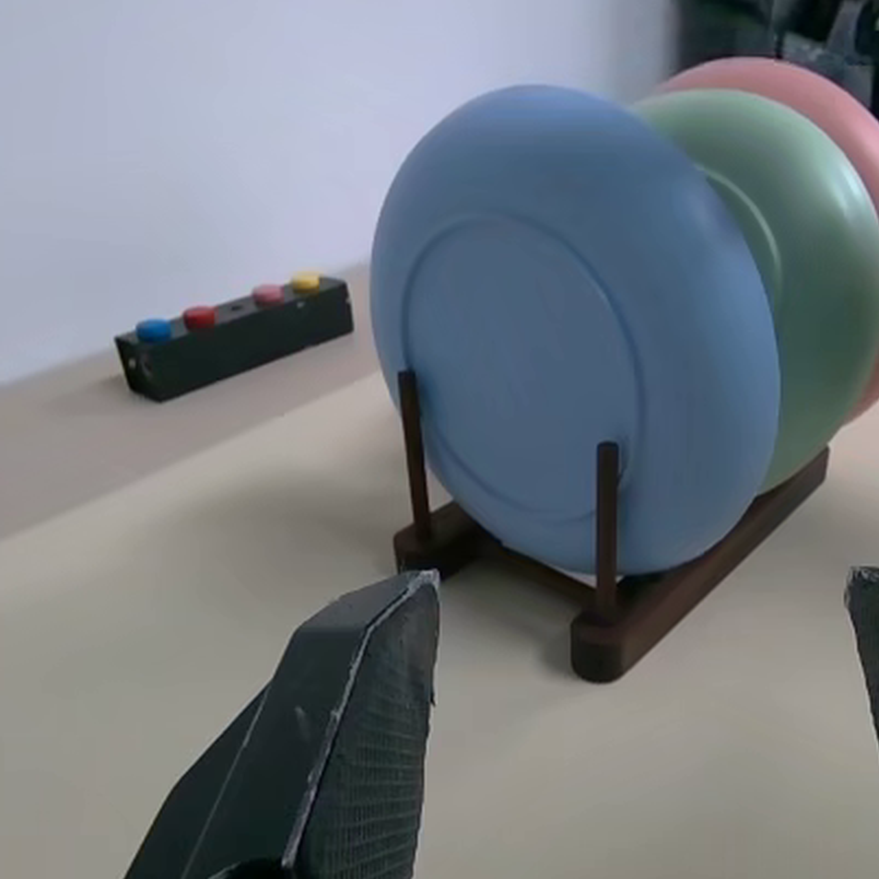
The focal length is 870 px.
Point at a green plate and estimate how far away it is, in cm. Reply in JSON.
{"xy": [790, 186], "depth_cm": 28.8}
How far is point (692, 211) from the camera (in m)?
0.252
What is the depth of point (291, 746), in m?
0.065
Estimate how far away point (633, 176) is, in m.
0.250
